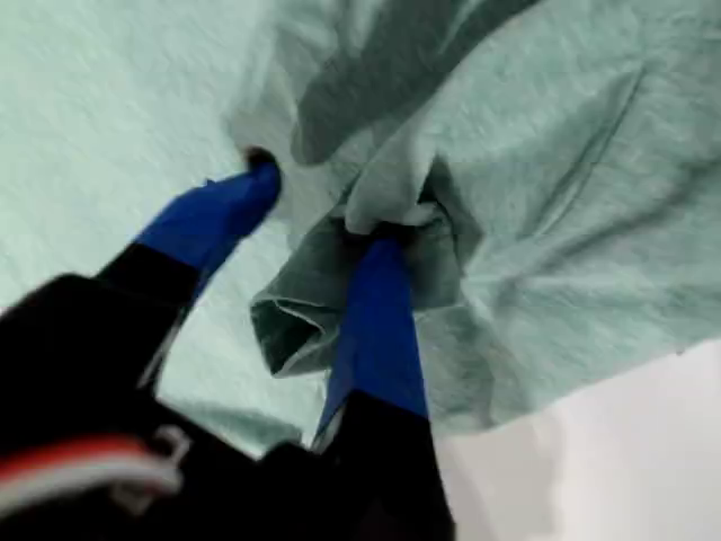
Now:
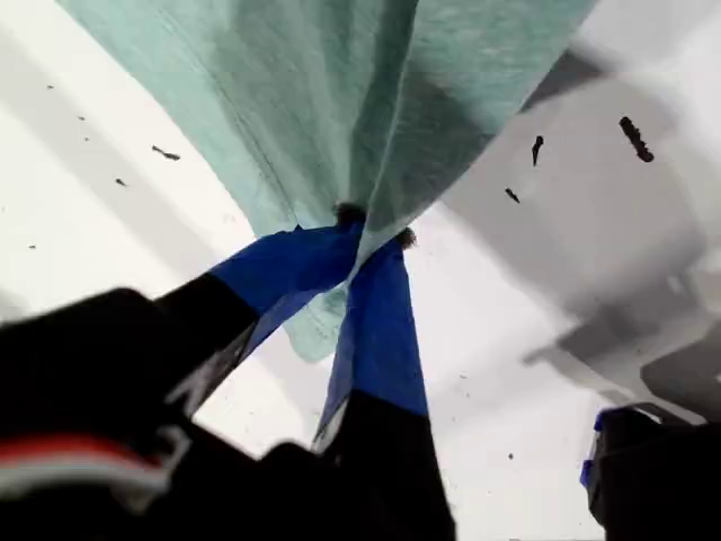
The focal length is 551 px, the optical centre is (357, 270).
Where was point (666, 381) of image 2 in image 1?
out of view
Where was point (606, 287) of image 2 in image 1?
out of view
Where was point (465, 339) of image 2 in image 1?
out of view
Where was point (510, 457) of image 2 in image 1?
out of view
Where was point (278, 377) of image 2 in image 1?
out of view
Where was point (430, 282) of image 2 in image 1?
out of view
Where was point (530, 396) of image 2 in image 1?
out of view
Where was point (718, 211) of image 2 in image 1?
out of view
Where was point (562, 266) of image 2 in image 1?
out of view
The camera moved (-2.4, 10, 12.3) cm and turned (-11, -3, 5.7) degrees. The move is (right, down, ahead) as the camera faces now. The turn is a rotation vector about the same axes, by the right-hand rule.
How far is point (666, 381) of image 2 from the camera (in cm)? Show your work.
Same point in image 1: out of view, so can't triangulate
Depth by eye ≈ 20.9 cm
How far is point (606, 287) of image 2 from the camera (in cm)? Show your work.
Same point in image 1: out of view, so can't triangulate
Depth by eye ≈ 18.7 cm
